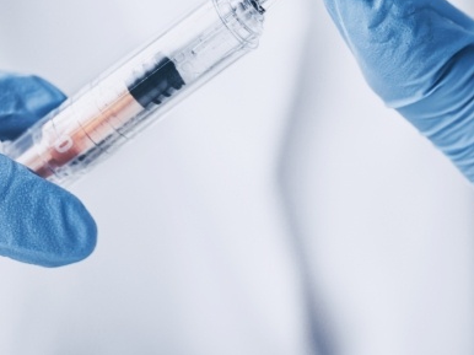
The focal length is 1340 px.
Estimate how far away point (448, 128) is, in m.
0.262
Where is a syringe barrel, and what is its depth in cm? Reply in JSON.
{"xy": [139, 87], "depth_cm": 24.0}
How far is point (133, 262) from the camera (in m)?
0.302
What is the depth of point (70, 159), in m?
0.248
